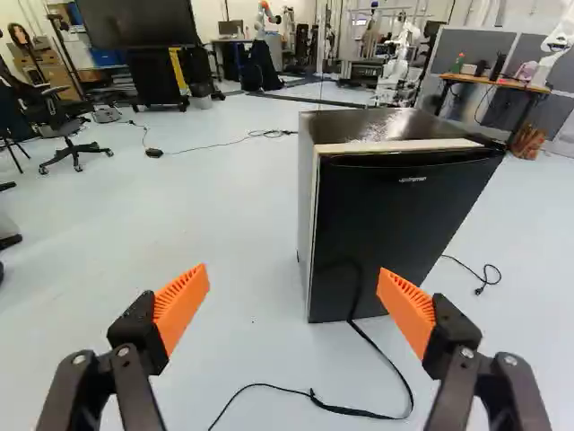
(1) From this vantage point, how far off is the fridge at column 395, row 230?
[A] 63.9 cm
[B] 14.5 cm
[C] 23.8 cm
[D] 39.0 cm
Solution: A
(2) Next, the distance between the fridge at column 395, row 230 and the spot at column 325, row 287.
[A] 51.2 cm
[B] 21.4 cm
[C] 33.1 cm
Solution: C
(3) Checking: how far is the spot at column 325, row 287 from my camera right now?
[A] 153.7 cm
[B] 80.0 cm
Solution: B
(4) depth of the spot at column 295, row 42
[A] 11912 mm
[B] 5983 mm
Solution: B
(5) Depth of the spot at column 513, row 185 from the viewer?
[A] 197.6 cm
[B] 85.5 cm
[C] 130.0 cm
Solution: A
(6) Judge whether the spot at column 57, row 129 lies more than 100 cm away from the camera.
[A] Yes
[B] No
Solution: A
